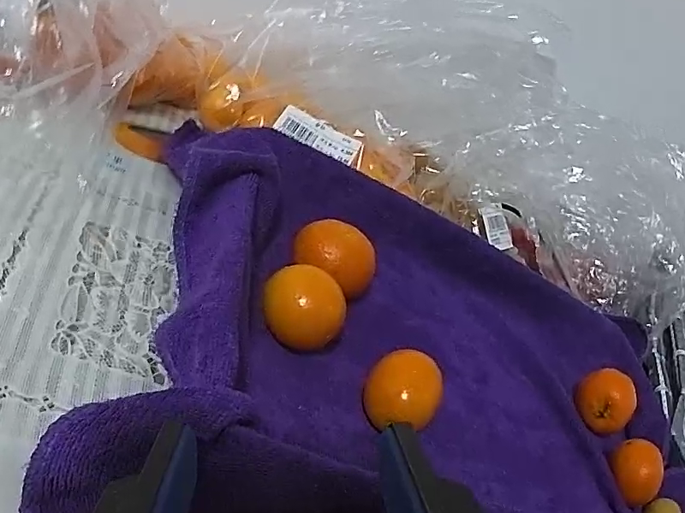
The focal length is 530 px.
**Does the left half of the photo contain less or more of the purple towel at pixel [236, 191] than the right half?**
more

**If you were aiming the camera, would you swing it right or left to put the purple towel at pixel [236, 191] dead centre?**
left

